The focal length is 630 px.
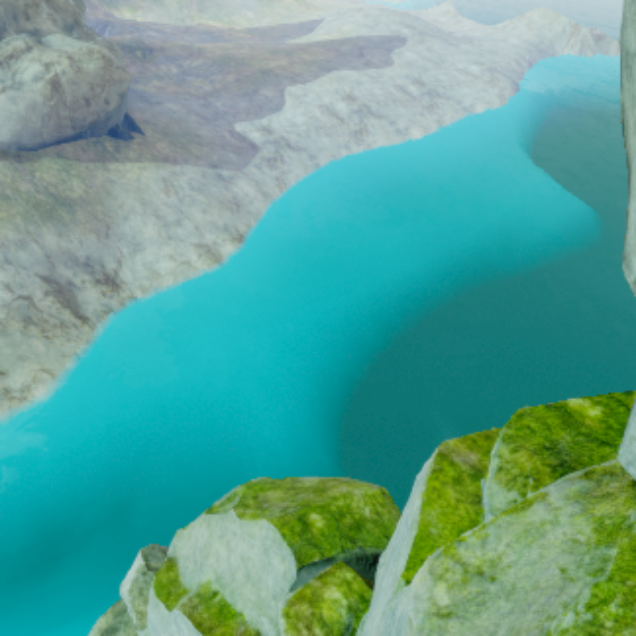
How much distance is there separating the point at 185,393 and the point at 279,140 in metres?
20.9

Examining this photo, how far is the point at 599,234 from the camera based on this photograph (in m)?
42.7

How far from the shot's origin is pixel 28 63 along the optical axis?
1128 inches

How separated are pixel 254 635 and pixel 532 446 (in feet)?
22.0

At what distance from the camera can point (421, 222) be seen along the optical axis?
125 ft

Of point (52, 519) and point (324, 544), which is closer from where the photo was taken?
point (324, 544)

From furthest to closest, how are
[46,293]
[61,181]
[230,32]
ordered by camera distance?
[230,32], [61,181], [46,293]

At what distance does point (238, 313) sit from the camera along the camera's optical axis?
96.2 ft

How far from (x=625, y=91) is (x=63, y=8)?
121ft

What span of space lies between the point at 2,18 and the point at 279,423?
78.1ft

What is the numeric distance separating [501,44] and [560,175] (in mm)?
13924

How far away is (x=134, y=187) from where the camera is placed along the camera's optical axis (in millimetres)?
31127

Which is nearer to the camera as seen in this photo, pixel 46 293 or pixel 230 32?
pixel 46 293

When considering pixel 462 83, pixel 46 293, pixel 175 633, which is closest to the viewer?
pixel 175 633

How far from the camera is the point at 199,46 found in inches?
2006

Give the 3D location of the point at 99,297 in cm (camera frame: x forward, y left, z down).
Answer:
(2786, 997, -102)

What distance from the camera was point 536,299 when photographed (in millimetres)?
40083

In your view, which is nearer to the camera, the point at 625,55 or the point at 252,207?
the point at 625,55

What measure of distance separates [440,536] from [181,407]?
2105cm

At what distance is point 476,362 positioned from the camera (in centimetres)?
3810

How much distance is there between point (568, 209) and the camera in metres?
40.8

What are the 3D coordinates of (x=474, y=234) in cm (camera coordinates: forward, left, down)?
(3830, -929, -519)

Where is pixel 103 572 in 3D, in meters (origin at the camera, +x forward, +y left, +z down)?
(22.00, 7.49, 8.67)
